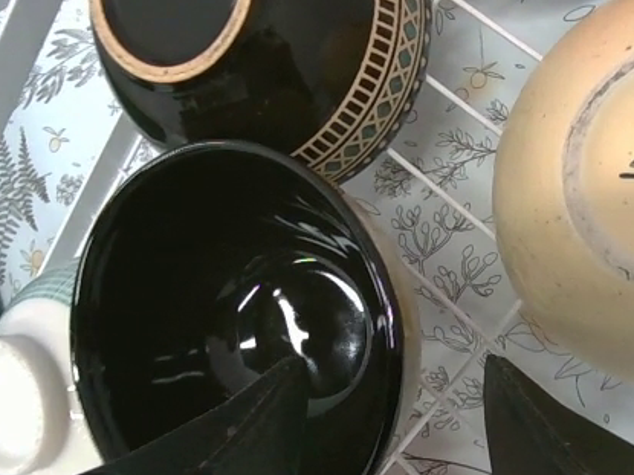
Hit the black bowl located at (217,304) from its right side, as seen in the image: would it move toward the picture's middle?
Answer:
No.
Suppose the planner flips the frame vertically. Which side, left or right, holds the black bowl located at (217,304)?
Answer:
Left.
